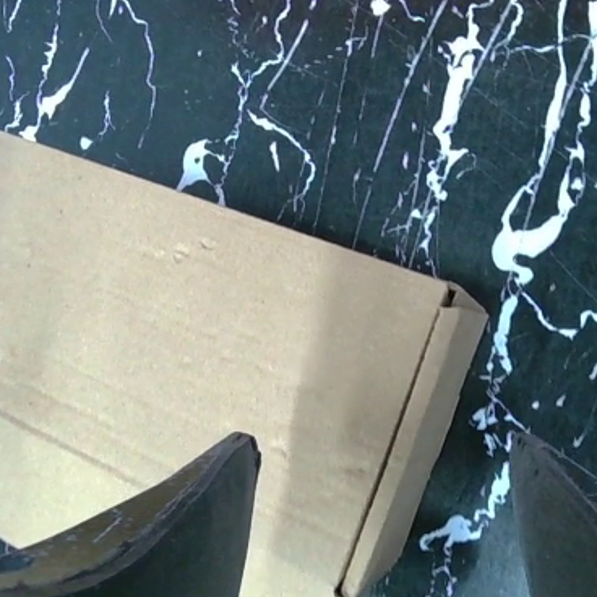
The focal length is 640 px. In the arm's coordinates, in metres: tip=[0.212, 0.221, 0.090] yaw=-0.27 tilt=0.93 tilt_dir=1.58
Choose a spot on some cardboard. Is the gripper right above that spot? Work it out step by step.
Cardboard: at (124, 320)
Where the gripper would land: (421, 442)
Offset right in the image ≈ -0.094 m
Offset up in the image ≈ 0.037 m
Image right, in the arm's axes = (cos(yaw), sin(yaw)) = (cos(-0.27), sin(-0.27)) = (0.964, -0.267)
Image up, in the arm's axes = (-sin(yaw), cos(yaw)) = (0.267, 0.964)
Move = offset right × image right + offset up × image up = -0.094 × (0.964, -0.267) + 0.037 × (0.267, 0.964) = (-0.081, 0.061) m
Target = tip + move = (0.212, 0.221) + (-0.081, 0.061) = (0.131, 0.282) m
Distance to move = √((-0.081)² + 0.061²) = 0.101 m
Lined up (within 0.02 m)? 0.101 ≥ 0.02, so no
